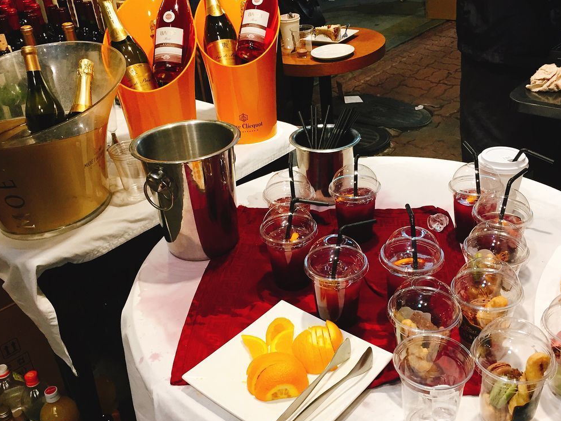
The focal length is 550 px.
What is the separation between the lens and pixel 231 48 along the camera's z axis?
1704mm

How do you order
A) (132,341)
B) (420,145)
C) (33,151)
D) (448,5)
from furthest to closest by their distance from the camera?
(448,5) → (420,145) → (33,151) → (132,341)

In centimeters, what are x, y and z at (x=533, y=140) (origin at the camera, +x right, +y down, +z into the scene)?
(114, -31, 243)

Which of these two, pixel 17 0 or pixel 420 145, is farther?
pixel 420 145

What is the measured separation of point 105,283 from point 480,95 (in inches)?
71.3

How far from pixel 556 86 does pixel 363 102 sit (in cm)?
291

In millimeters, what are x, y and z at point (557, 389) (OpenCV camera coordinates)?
(459, 298, 896)

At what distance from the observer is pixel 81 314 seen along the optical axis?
161 cm

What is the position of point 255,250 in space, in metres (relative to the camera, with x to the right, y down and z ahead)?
(-0.06, 0.10, 1.38)

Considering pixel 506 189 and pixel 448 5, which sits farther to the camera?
pixel 448 5

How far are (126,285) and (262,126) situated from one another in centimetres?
75

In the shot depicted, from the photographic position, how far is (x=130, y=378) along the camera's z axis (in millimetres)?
1220

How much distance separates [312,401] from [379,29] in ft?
20.1

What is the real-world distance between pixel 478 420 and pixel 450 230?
57 centimetres

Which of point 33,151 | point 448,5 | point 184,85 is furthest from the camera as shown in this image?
point 448,5

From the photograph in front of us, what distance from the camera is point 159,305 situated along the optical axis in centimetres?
123

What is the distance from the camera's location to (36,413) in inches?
72.0

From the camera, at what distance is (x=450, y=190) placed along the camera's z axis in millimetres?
1393

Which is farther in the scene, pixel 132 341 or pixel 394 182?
pixel 394 182

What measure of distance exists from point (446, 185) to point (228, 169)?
25.8 inches

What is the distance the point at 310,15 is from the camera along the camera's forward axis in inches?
149

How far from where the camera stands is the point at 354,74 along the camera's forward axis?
215 inches

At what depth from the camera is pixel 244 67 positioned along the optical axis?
164 centimetres
